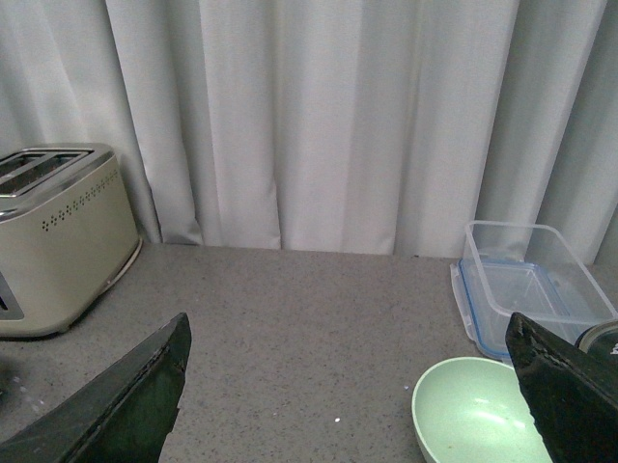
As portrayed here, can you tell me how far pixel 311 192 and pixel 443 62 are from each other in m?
0.26

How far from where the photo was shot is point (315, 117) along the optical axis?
1.789ft

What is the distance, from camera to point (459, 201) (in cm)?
58.9

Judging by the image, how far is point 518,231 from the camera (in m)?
0.59

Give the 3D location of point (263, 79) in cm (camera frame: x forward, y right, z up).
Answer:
(52.4, -6.3, 21.4)

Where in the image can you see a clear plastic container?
(526, 284)

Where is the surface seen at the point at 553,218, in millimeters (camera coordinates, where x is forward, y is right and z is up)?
(621, 398, 29)

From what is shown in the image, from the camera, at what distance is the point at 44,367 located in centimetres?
45.0

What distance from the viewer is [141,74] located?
517 millimetres

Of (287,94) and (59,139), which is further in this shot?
(59,139)

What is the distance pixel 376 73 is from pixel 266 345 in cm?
38.2

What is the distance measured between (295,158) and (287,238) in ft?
0.48

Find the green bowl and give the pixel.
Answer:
(478, 416)

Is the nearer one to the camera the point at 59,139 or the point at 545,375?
the point at 545,375

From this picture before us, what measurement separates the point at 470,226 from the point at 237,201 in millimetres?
366

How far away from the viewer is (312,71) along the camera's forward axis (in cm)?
51.4

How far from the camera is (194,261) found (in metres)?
0.63

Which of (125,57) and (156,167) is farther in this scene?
(156,167)

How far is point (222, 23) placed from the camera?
48.4 centimetres
